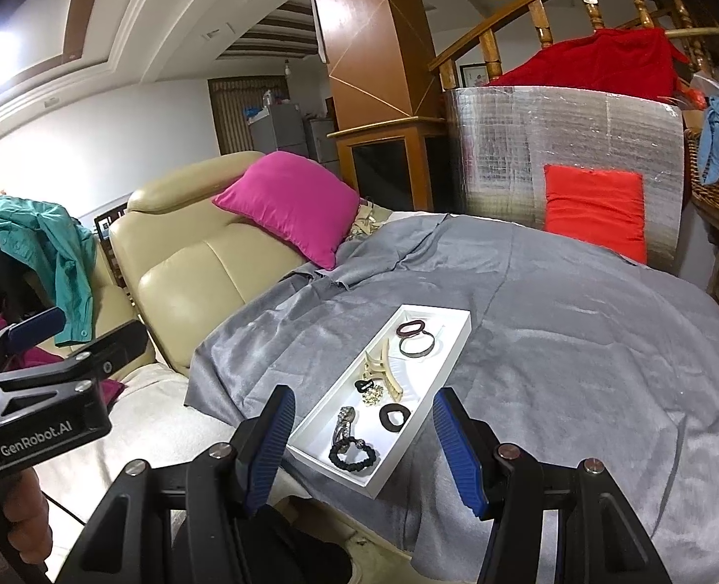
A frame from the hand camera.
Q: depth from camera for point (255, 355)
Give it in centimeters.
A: 59.4 cm
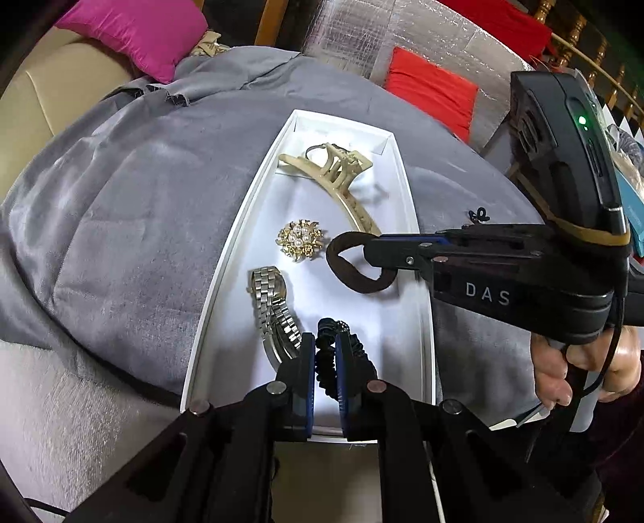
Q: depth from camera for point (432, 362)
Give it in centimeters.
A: 13.3 cm
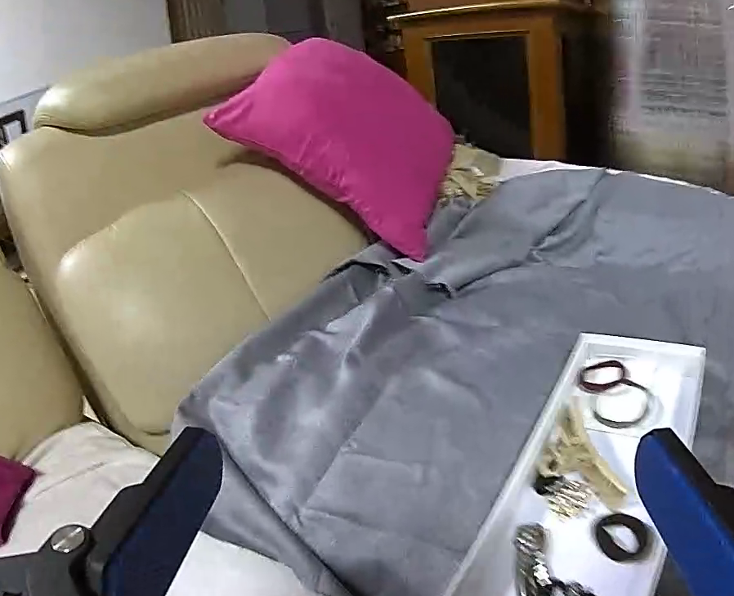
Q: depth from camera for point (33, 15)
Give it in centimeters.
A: 271.0 cm
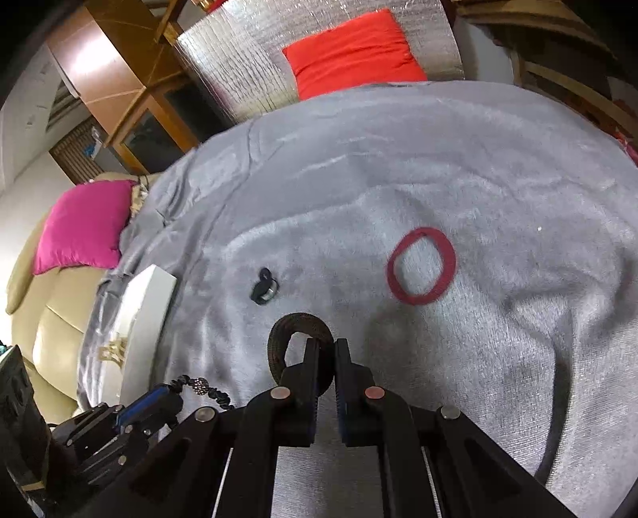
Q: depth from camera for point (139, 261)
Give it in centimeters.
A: 53.6 cm
